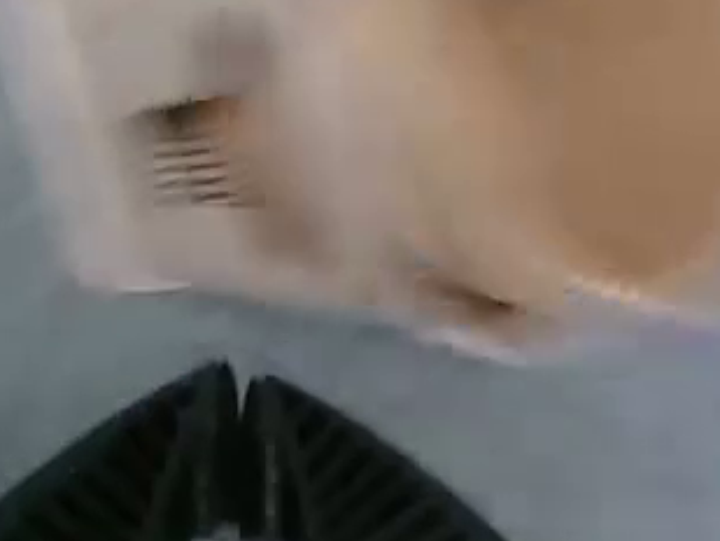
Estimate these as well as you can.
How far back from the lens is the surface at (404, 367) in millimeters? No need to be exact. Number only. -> 356
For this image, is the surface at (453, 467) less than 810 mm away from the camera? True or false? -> true
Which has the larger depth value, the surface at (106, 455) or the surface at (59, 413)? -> surface at (59, 413)
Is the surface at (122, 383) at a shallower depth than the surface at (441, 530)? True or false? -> false
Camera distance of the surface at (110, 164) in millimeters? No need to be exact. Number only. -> 287
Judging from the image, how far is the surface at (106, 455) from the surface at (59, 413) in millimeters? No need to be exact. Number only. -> 189
